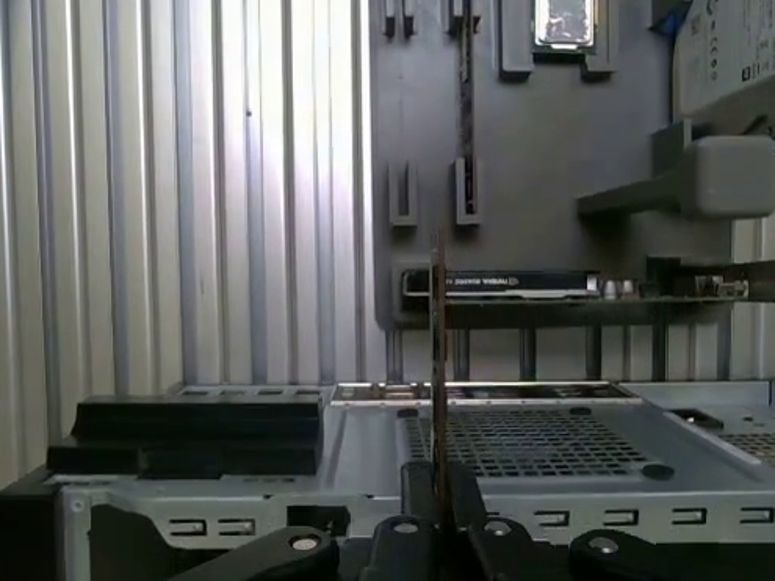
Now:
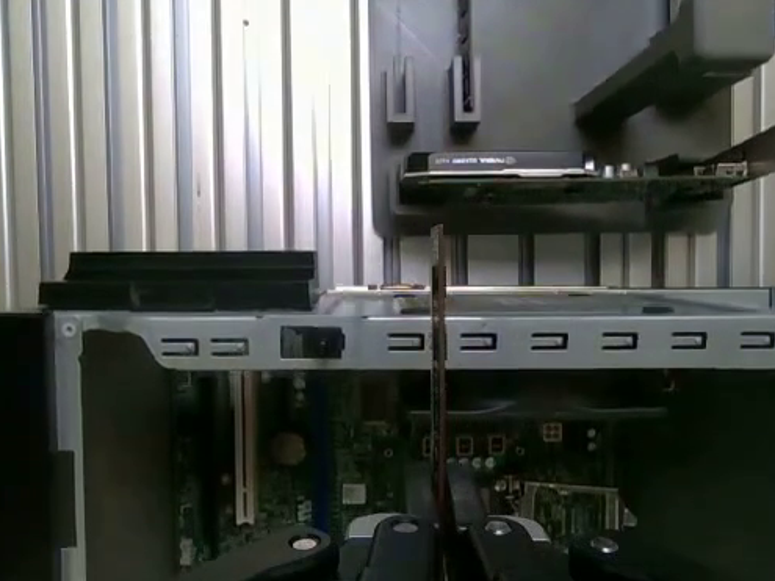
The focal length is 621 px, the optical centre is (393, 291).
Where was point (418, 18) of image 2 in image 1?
[421, 114]
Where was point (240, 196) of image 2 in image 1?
[243, 290]
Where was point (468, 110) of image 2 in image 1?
[471, 212]
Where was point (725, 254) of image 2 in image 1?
[726, 344]
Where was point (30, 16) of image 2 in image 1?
[33, 112]
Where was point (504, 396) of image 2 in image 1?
hidden
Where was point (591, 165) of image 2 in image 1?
[593, 284]
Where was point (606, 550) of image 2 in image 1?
on the gripper
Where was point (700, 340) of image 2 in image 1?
[700, 516]
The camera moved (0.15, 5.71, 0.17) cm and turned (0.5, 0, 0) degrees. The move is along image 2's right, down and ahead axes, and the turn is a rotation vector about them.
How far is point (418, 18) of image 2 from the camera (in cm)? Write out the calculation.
Same point in image 1: (421, 114)
Lens distortion: small
Corrected for the turn = (421, 114) rotated by (-0.5, 0, 0) degrees = (421, 120)
Disparity in y = 120 - 18 = 102 px
Pixels from centre = 120 - 291 = -171 px
Depth = (focal length * move down - pixels from centre * move ahead) / disparity = (621 * 5.71 - (-171) * 0.17) / 102 = (3545.91 - (-29.07)) / 102 = 3574.98 / 102 = 35.0 cm
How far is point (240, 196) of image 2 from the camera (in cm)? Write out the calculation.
Same point in image 1: (243, 290)
Lens distortion: small
Corrected for the turn = (243, 290) rotated by (-0.5, 0, 0) degrees = (243, 295)
Disparity in y = 295 - 196 = 99 px
Pixels from centre = 295 - 291 = 4 px
Depth = (focal length * move down - pixels from centre * move ahead) / disparity = (621 * 5.71 - 4 * 0.17) / 99 = (3545.91 - 0.68) / 99 = 3545.23 / 99 = 35.8 cm
